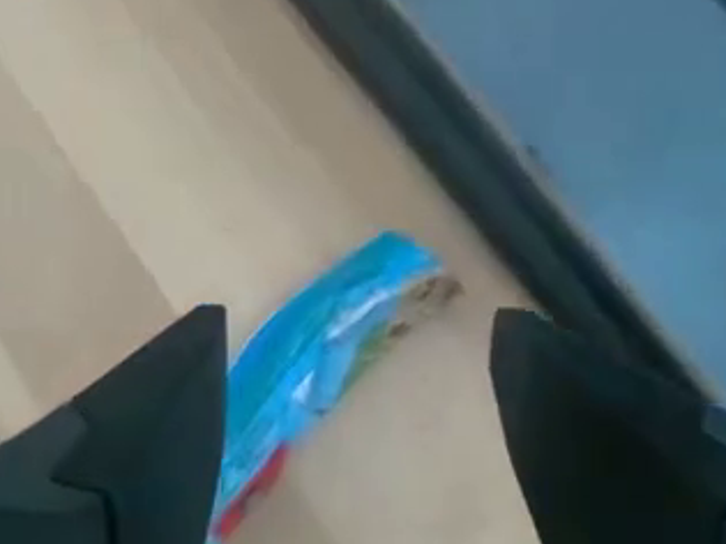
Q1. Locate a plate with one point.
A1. No plate in view.

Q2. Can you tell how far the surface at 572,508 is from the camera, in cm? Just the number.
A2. 8.8

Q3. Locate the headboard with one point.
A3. Not in this picture.

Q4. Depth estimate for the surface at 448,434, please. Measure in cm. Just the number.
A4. 23.2

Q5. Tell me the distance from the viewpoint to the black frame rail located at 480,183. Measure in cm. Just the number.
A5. 25.4

